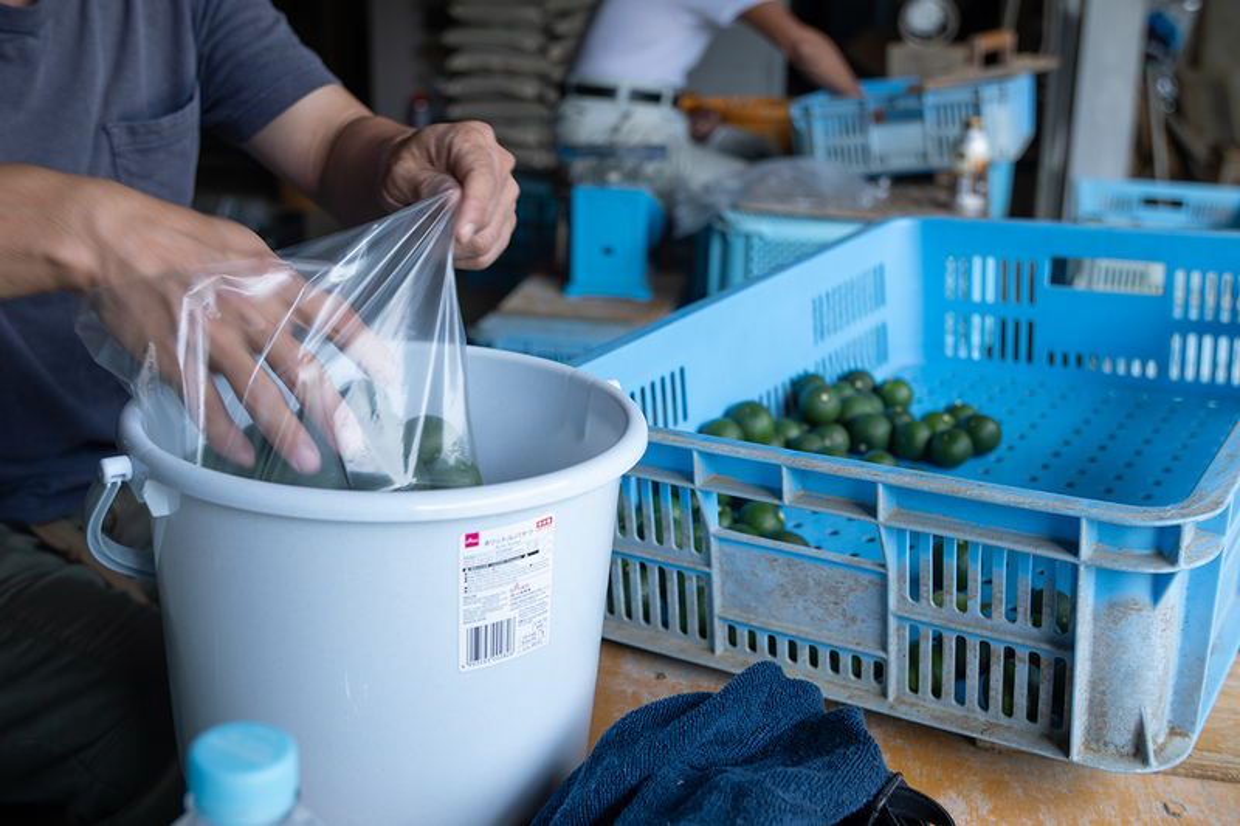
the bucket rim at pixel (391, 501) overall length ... 257 millimeters.
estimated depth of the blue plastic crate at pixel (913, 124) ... 2808 millimeters.
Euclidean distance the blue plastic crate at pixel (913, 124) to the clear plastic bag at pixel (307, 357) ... 2151 millimeters.
